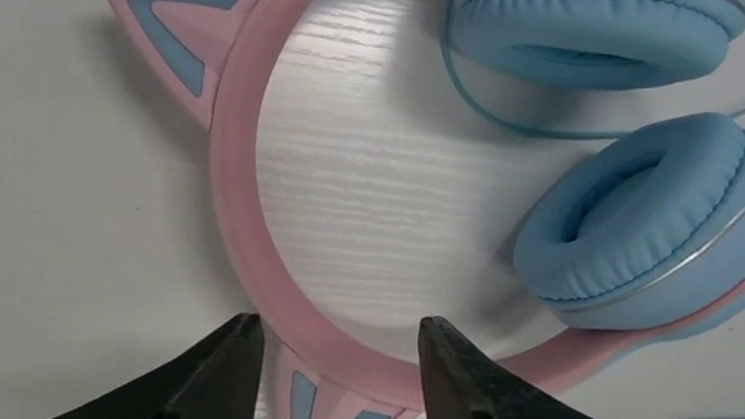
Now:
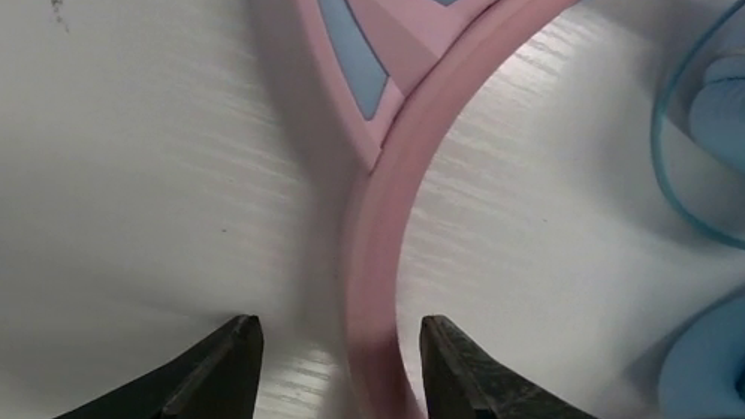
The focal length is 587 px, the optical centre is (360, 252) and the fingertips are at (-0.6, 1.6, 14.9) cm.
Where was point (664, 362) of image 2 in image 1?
[518, 237]
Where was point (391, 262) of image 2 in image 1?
[249, 196]
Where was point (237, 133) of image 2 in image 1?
[128, 135]
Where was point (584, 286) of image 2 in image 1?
[435, 193]
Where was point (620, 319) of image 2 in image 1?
[475, 213]
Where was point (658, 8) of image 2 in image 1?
out of view
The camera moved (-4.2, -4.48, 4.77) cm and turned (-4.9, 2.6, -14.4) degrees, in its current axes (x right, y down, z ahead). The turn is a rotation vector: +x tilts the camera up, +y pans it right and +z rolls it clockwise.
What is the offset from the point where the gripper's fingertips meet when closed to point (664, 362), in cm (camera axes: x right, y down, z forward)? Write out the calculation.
Same point in image 1: (518, 237)
Lens distortion: small
With the camera's turn undone = (518, 237) rotated by (4.9, -2.6, 14.4) degrees = (495, 224)
Shift in x = 495 - 664 = -169 px
Pixels from centre = 495 - 360 = 135 px
Depth = (focal length × move right - pixels from centre × move ahead) / shift = (587 × (-4.2) - 135 × 4.77) / (-169) = (-2465.4 - 643.95) / (-169) = -3109.35 / (-169) = 18.4 cm
Right of the camera = (x - centre x) × depth / focal length = (664 - 360) × 18.4 / 587 = 9.5 cm
Down from the camera = (y - centre y) × depth / focal length = (362 - 252) × 18.4 / 587 = 3.4 cm
Offset = (right, down, depth) - fingertips = (9.5, 3.4, 18.4) - (-0.6, 1.6, 14.9) = (10.1, 1.8, 3.5) cm
Is that point where the fingertips would close? no
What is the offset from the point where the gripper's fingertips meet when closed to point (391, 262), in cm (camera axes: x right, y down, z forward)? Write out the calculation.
Same point in image 1: (249, 196)
Lens distortion: small
With the camera's turn undone = (249, 196) rotated by (4.9, -2.6, 14.4) degrees = (244, 115)
Shift in x = 244 - 391 = -147 px
Pixels from centre = 244 - 360 = -116 px
Depth = (focal length × move right - pixels from centre × move ahead) / shift = (587 × (-4.2) - (-116) × 4.77) / (-147) = (-2465.4 - (-553.32)) / (-147) = -1912.08 / (-147) = 13.0 cm
Right of the camera = (x - centre x) × depth / focal length = (391 - 360) × 13.0 / 587 = 0.7 cm
Down from the camera = (y - centre y) × depth / focal length = (262 - 252) × 13.0 / 587 = 0.2 cm
Offset = (right, down, depth) - fingertips = (0.7, 0.2, 13.0) - (-0.6, 1.6, 14.9) = (1.3, -1.4, -1.9) cm
Is that point where the fingertips would close? no
